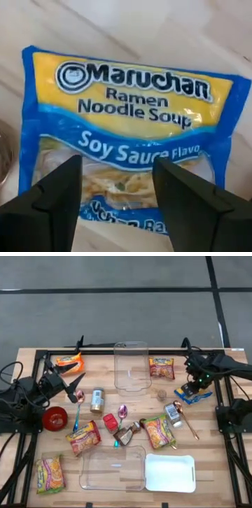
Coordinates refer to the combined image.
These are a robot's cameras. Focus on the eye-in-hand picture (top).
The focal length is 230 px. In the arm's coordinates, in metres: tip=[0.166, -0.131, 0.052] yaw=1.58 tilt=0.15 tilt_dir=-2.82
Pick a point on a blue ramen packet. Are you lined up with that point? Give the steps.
Blue ramen packet: pixel (126, 146)
Where the gripper would land: (117, 150)
Error right in the image: about 0.005 m
Error up in the image: about 0.002 m
Image right, in the arm's axes = (cos(yaw), sin(yaw)) = (cos(1.58), sin(1.58)) = (-0.009, 1.000)
Image up, in the arm's axes = (-sin(yaw), cos(yaw)) = (-1.000, -0.009)
Move = error right * image right + error up * image up = 0.005 * (-0.009, 1.000) + 0.002 * (-1.000, -0.009) = (-0.002, 0.005) m
New position = tip + move = (0.166, -0.131) + (-0.002, 0.005) = (0.164, -0.126) m
Length of the move = sqrt((-0.002)^2 + 0.005^2) = 0.005 m
Lined up (within 0.02 m)? 0.005 < 0.02, so yes
